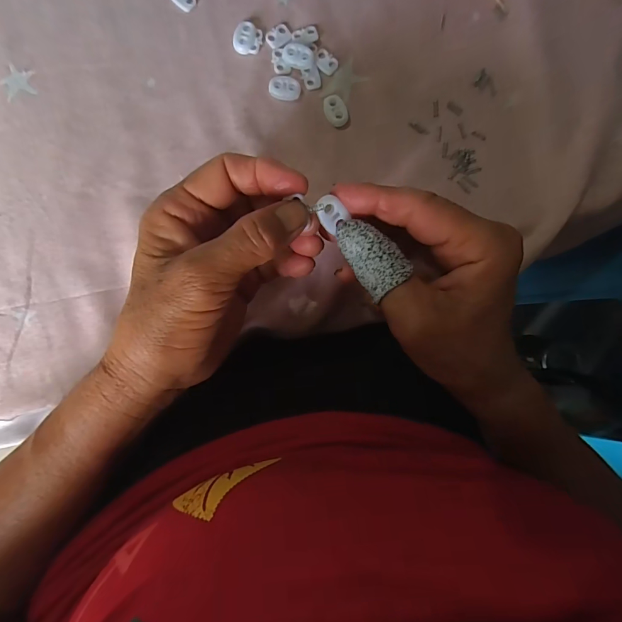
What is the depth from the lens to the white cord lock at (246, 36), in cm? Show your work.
Opposite edges: (246, 20), (246, 55)
Physical span across the line of sight ≈ 2.5 cm
Span in the image = 55 − 20 = 35 px
Focal length ≈ 380 px
Depth = focal length × physical span / span in the image = 380 × 2.5 / 35 = 27.1 cm
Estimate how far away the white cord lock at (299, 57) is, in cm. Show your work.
Opposite edges: (281, 56), (314, 56)
Physical span across the line of sight ≈ 2.3 cm
Span in the image = 314 − 281 = 33 px
Depth = focal length × physical span / span in the image = 380 × 2.3 / 33 = 26.5 cm
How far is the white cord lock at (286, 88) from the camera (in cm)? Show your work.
Opposite edges: (268, 88), (301, 88)
Physical span across the line of sight ≈ 2.3 cm
Span in the image = 301 − 268 = 33 px
Depth = focal length × physical span / span in the image = 380 × 2.3 / 33 = 26.5 cm
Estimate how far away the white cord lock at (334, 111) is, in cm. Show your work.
Opposite edges: (329, 95), (342, 127)
Physical span across the line of sight ≈ 2.5 cm
Span in the image = √((342 − 329)² + (127 − 95)²) = 35 px
Depth = focal length × physical span / span in the image = 380 × 2.5 / 35 = 27.1 cm
